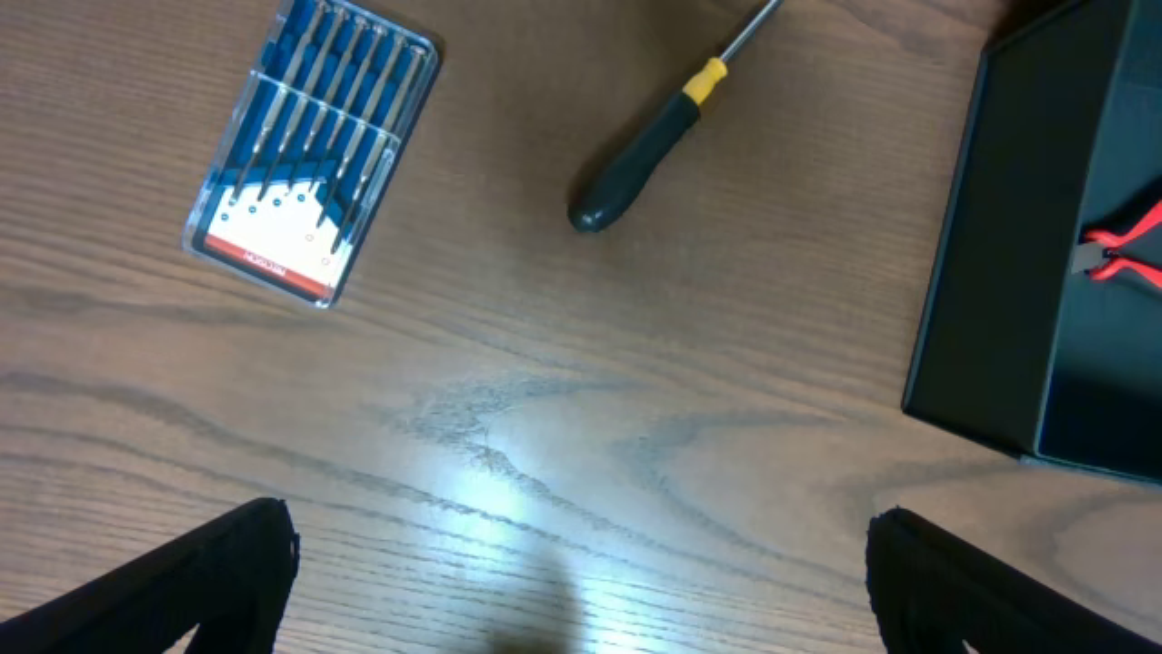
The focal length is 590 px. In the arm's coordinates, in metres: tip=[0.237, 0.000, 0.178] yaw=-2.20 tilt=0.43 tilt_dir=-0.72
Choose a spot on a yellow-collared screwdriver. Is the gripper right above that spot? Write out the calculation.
Yellow-collared screwdriver: at (607, 198)
Spot straight below the gripper: (566, 385)
Offset right in the image ≈ 0.017 m
Offset up in the image ≈ 0.085 m
Image right, in the arm's axes = (cos(yaw), sin(yaw)) = (cos(-2.20), sin(-2.20)) = (-0.589, -0.808)
Image up, in the arm's axes = (-sin(yaw), cos(yaw)) = (0.808, -0.589)
Move = offset right × image right + offset up × image up = 0.017 × (-0.589, -0.808) + 0.085 × (0.808, -0.589) = (0.059, -0.064) m
Goal = tip + move = (0.237, 0.000) + (0.059, -0.064) = (0.296, -0.064) m
Distance to move = √(0.059² + (-0.064)²) = 0.087 m
Lined up (within 0.02 m)? 0.087 ≥ 0.02, so no
